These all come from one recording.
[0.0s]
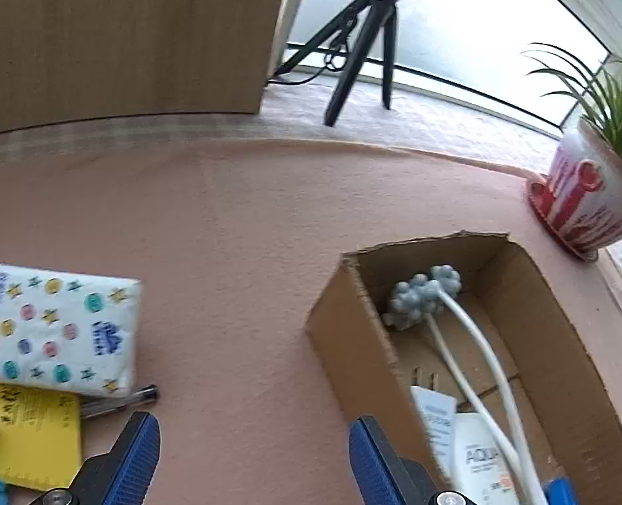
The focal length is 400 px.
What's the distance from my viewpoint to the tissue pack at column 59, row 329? 147 millimeters.
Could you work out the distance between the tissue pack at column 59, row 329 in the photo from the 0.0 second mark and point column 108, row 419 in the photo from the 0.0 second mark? 54 millimeters.
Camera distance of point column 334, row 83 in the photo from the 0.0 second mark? 527 millimeters.
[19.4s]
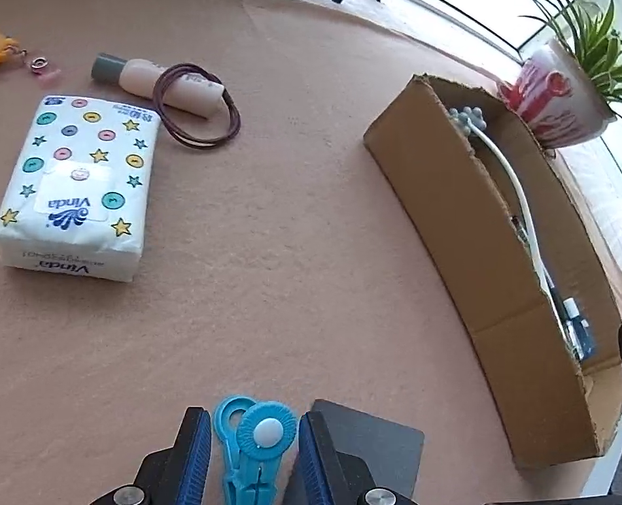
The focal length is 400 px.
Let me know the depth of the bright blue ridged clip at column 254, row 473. 118 millimeters.
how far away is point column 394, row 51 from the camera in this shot 408 millimeters.
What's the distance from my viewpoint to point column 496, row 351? 222 millimeters.
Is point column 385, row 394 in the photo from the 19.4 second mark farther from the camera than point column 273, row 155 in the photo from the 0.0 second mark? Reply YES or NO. NO.
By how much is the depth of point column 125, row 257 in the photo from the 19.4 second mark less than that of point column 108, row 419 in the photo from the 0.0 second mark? 39 millimeters.
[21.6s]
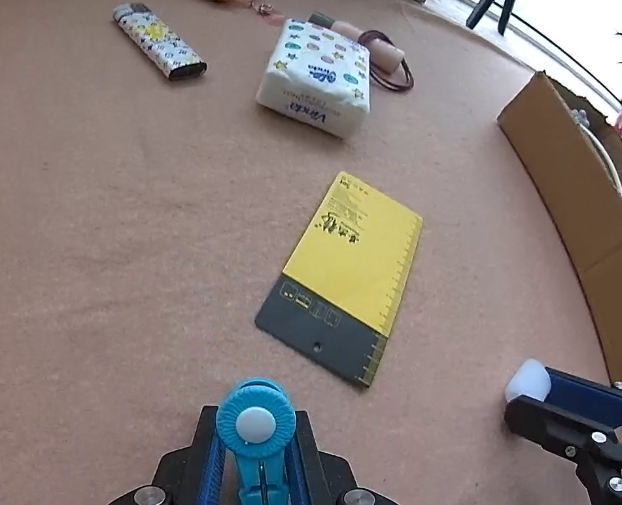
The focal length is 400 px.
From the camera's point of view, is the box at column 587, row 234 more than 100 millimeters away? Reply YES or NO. YES.
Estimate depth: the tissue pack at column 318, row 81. 184 millimeters.
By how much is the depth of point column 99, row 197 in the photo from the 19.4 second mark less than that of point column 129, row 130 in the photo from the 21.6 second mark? 37 millimeters.
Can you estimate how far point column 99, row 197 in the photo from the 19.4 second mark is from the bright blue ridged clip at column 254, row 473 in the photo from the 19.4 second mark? 109 millimeters.
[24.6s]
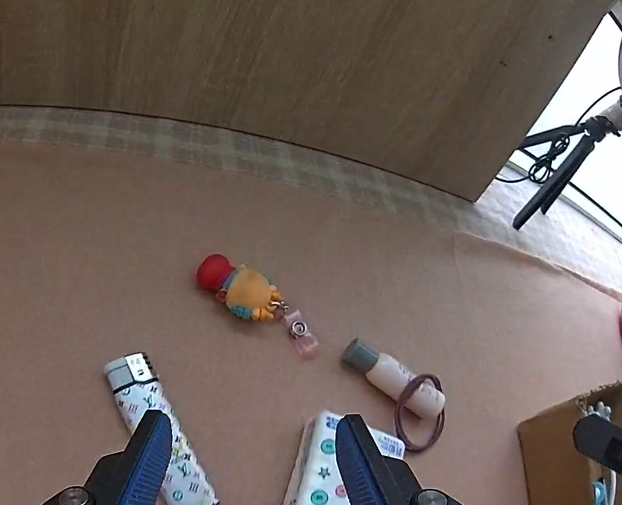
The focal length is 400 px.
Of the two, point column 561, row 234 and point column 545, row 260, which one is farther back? Point column 561, row 234.
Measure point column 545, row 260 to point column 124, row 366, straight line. 476 millimeters.
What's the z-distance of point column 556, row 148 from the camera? 436 millimeters.
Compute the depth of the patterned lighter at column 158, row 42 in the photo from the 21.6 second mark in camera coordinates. 187 millimeters.
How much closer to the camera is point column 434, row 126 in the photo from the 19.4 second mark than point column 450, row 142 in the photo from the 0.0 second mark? 309 millimeters.
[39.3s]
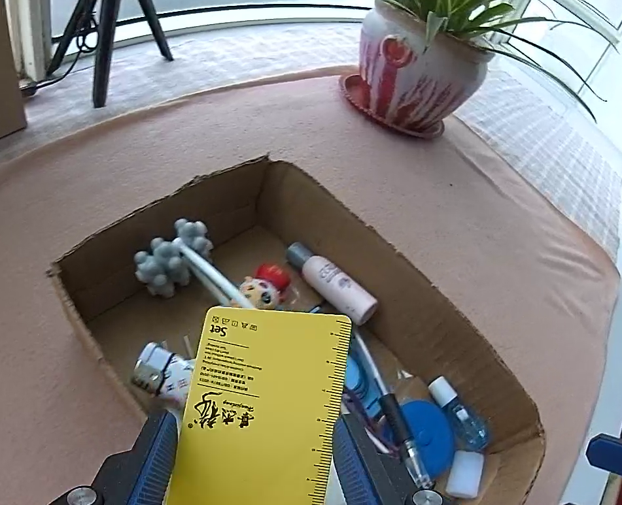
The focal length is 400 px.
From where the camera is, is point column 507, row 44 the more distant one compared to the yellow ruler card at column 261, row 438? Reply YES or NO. YES.
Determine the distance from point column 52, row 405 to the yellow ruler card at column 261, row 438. 150 millimeters.
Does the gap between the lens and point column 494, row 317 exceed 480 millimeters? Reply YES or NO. NO.
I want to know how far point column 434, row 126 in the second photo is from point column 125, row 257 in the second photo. 185 millimeters.
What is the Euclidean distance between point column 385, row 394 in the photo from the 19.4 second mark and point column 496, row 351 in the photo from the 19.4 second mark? 86 millimeters.
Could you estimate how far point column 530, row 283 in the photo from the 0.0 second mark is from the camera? 273 millimeters.
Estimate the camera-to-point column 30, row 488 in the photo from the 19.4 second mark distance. 91 millimeters.
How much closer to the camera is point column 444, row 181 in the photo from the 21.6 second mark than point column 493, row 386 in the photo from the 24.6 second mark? 58 millimeters.
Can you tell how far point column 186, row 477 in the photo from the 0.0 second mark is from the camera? 163 millimeters.
